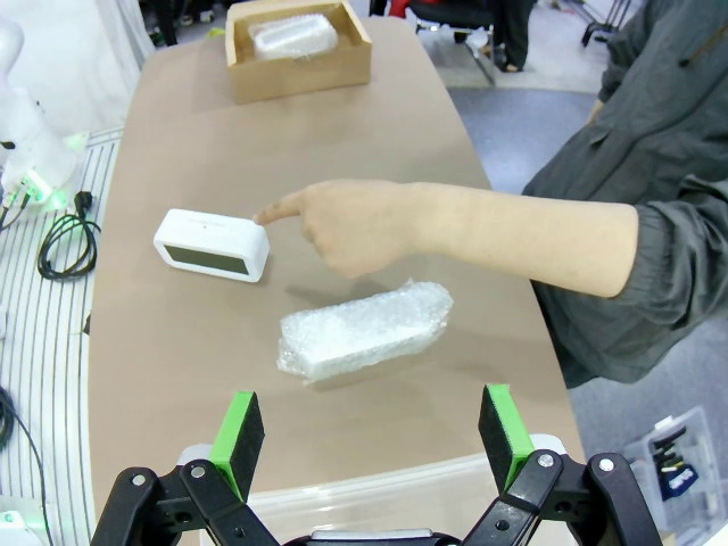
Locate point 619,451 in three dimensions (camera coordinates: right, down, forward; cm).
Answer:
(96.1, 64.3, 126.8)

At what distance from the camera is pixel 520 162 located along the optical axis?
71.92 inches

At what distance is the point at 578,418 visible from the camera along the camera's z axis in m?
1.325

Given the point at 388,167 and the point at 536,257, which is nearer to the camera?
the point at 536,257

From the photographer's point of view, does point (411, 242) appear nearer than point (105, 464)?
Yes

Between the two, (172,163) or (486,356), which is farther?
(172,163)

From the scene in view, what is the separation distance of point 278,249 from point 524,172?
1.601 metres

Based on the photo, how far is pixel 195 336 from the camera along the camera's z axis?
0.476 metres

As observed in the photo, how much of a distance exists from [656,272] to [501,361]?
233mm

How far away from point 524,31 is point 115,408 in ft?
8.345

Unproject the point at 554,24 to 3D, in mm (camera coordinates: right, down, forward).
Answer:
(1493, -2015, 2583)

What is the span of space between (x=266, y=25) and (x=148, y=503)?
826 mm

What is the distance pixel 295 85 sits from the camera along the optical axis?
658mm

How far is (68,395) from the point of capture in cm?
55.2

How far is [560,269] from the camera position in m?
0.307

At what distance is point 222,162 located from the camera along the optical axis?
601 millimetres

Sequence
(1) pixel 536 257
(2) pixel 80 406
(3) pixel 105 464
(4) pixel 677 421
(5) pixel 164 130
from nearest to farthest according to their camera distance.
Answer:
1. (1) pixel 536 257
2. (3) pixel 105 464
3. (2) pixel 80 406
4. (5) pixel 164 130
5. (4) pixel 677 421

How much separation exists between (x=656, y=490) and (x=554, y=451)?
4.993ft

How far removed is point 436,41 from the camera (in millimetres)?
2258

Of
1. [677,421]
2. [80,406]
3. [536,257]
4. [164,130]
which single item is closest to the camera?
[536,257]

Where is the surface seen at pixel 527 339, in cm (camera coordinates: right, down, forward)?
(20.3, 7.4, 49.0)

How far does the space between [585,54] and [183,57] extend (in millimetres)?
2866

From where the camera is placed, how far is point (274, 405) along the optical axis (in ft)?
1.458
